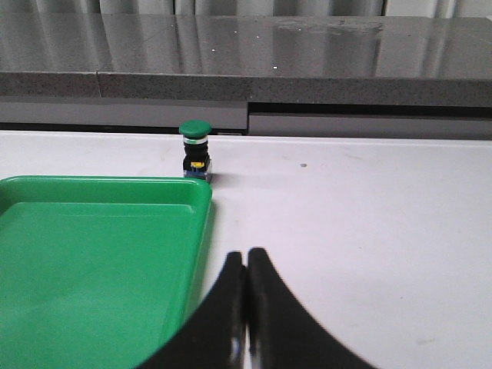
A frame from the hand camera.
> What's the lateral misalignment of the green button at pixel x=194, y=128 relative to the jaws (inches)? Use signs: + is right.
-2.4
> What's the sideways correction so the jaws line up with the green tray at pixel x=100, y=251 (inches)? Positive means right.
-5.7
> Would moving the gripper 7 inches in its pointing direction leave it still before the green tray at pixel x=100, y=251? (Y/N)
Y
> The green button at pixel x=194, y=128 — how far ahead of the fingertips along the approach axis (inches)?
13.1
